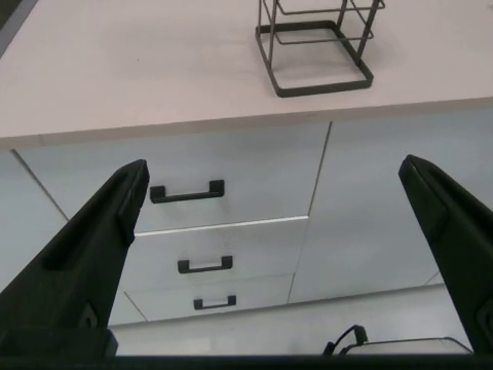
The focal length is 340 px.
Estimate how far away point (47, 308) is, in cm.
6.9
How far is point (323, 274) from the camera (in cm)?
76.7
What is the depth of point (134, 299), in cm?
74.1
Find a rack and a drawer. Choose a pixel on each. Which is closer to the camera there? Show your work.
Rack: pixel (272, 29), depth: about 37.4 cm
Drawer: pixel (261, 292), depth: about 80.1 cm
Comparison: 37.4 < 80.1
Closer: rack
